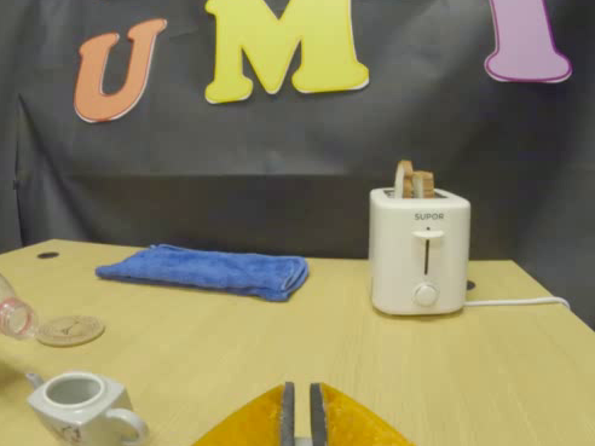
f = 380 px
i wonder if the white toaster is wider than 6 cm

yep

Depth reading at the blue towel? Tell me briefly.

Close to 55.4 cm.

How far away from the viewer does the white toaster sit? Tell me briefly.

Depth: 42.3 cm.

